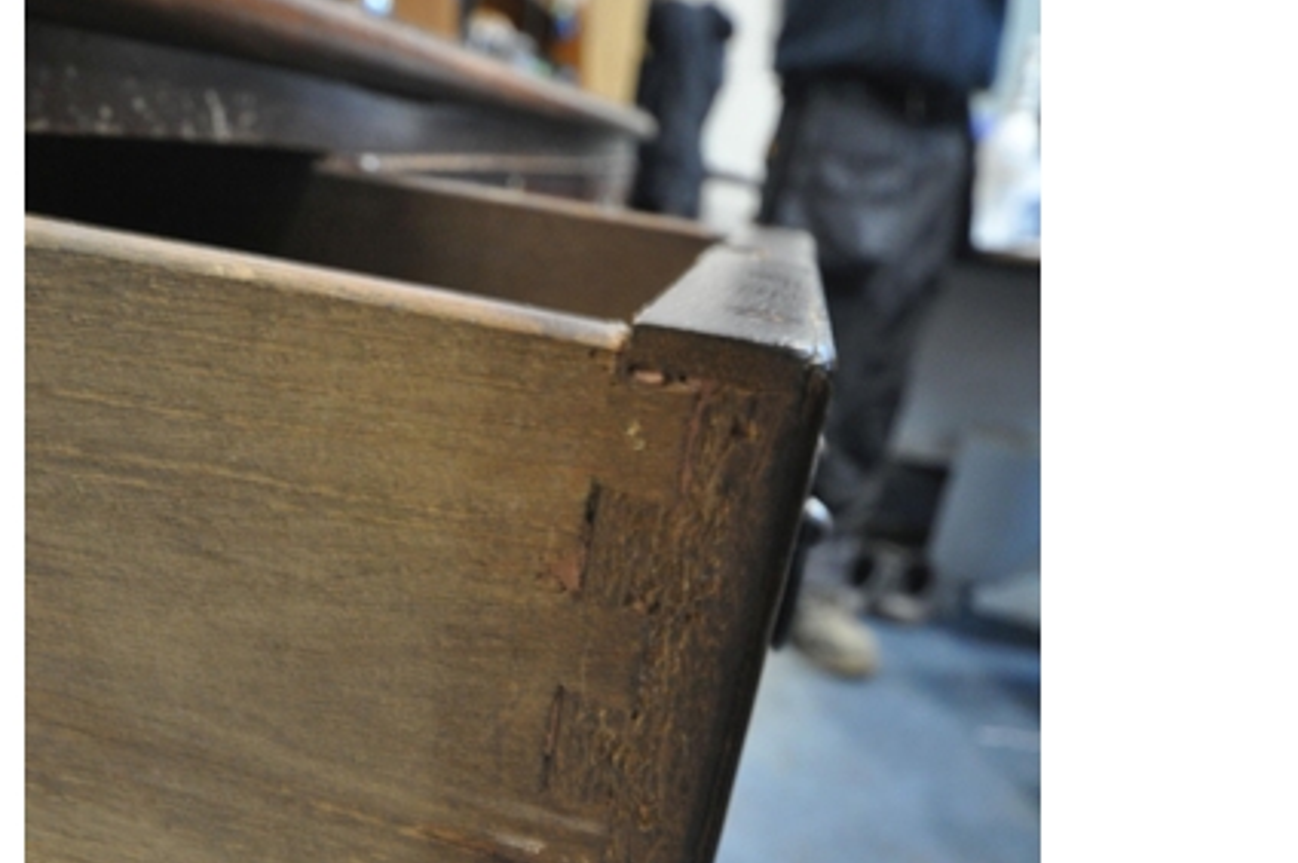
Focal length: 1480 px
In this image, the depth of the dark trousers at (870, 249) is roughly 2.316 meters.
